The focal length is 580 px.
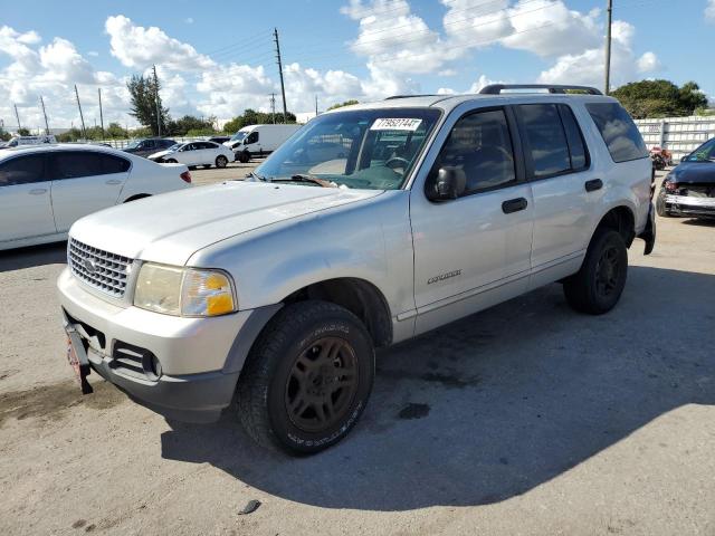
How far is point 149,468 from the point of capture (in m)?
3.00

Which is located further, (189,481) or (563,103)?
(563,103)

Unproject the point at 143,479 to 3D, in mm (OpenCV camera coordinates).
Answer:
(-1070, 1059, 2902)

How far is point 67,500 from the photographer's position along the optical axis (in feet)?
9.04

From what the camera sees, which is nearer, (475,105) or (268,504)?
(268,504)

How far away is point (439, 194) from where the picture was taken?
3373 mm

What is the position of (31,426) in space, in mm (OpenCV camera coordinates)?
(-1943, 943, 3463)

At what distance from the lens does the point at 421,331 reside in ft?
11.7

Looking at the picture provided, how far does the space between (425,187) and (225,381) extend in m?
1.59

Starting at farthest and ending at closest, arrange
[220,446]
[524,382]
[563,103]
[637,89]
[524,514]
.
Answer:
[637,89] → [563,103] → [524,382] → [220,446] → [524,514]

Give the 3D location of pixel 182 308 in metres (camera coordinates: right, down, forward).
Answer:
(-0.78, 0.18, 2.58)

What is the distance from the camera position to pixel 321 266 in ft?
9.34

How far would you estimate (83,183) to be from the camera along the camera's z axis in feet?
27.8

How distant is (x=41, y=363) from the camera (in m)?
4.41

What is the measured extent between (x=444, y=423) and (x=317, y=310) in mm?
1071

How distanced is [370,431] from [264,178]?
1.90 meters

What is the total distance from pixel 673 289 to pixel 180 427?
16.1 ft

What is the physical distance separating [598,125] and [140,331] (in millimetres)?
4012

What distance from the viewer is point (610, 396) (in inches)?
142

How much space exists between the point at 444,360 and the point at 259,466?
1.73 meters

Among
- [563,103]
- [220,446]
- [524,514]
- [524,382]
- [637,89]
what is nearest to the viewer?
[524,514]

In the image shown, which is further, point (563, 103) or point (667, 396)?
point (563, 103)

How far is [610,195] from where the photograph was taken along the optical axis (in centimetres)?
479
